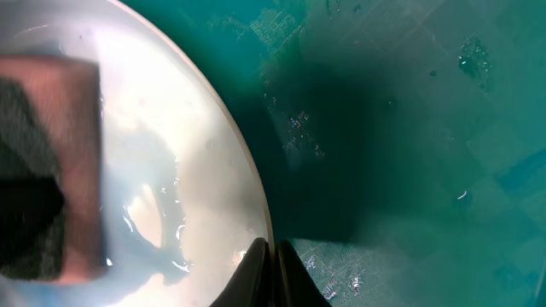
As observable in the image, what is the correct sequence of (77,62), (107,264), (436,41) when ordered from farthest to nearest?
1. (107,264)
2. (77,62)
3. (436,41)

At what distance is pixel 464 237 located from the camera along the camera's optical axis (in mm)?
92

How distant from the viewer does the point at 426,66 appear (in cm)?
8.4

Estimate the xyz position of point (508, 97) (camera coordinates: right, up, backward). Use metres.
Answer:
(0.071, 0.016, -0.081)

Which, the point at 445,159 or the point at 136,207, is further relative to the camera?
the point at 136,207

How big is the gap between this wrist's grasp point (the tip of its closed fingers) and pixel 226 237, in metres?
0.021

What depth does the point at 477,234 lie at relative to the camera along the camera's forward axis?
91 millimetres

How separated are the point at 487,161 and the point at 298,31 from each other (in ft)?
0.239

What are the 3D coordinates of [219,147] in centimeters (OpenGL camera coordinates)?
(-1.9, 0.2, -10.2)

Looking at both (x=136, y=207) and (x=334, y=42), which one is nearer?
(x=334, y=42)

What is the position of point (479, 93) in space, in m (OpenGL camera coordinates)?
(0.063, 0.018, -0.083)

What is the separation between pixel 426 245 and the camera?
0.312ft

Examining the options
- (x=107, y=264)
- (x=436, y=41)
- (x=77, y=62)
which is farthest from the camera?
(x=107, y=264)

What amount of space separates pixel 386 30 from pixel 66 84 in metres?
0.113

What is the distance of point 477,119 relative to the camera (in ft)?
0.276

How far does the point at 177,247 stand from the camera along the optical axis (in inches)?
4.48

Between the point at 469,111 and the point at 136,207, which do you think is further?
the point at 136,207

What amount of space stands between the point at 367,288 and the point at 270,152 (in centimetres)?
6.3

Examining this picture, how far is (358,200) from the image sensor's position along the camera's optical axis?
0.097 metres

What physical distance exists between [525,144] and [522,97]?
14mm

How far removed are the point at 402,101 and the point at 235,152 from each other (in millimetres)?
59

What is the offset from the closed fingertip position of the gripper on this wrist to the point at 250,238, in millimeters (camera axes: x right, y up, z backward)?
(-7, 2, -11)

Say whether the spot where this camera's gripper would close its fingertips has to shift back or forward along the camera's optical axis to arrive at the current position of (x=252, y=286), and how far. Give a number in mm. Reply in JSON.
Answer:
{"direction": "back", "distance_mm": 33}

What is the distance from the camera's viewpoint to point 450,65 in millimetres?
83

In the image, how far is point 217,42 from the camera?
9.8 centimetres

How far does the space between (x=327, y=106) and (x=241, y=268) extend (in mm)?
57

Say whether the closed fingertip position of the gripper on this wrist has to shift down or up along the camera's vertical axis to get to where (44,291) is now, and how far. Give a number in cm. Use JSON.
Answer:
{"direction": "down", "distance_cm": 3.4}
